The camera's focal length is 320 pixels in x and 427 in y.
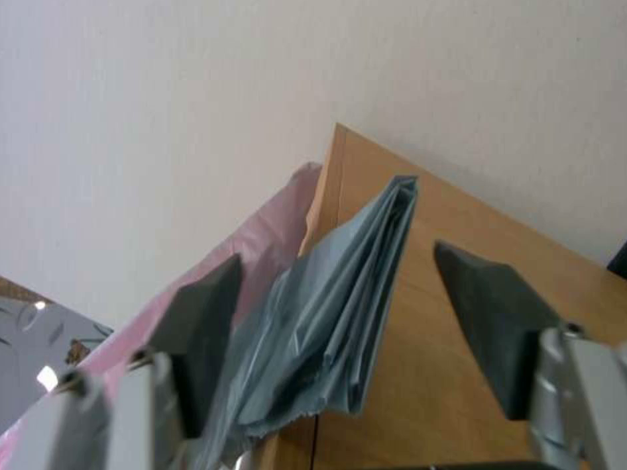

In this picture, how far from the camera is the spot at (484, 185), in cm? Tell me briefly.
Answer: Approximately 42.2 cm.
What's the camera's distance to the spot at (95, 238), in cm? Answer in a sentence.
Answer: I'd say 50.7 cm.
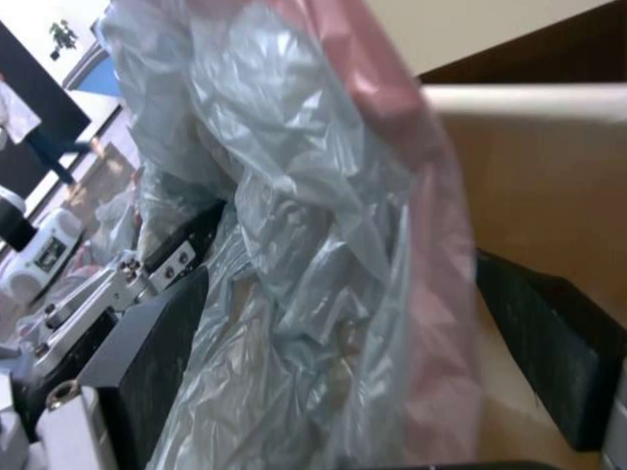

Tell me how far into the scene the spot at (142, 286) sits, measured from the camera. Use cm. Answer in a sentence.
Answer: It's roughly 18.2 cm from the lens.
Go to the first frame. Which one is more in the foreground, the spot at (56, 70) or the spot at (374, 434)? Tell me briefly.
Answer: Going with the spot at (374, 434).
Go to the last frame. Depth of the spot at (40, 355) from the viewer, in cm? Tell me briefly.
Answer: Around 15.0 cm.
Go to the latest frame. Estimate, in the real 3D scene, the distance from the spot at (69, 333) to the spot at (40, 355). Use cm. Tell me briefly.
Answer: About 1.2 cm.
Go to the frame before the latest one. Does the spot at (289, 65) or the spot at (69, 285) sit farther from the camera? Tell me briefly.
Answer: the spot at (69, 285)
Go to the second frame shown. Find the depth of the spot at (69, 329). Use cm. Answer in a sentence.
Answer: The depth is 15.7 cm.
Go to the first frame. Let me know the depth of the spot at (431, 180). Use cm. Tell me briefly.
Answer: Roughly 40.0 cm from the viewpoint.
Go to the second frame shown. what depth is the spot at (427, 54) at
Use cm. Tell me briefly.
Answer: Around 33.2 cm.
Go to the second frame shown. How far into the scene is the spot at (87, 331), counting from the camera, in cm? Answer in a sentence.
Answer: Its depth is about 16.2 cm.
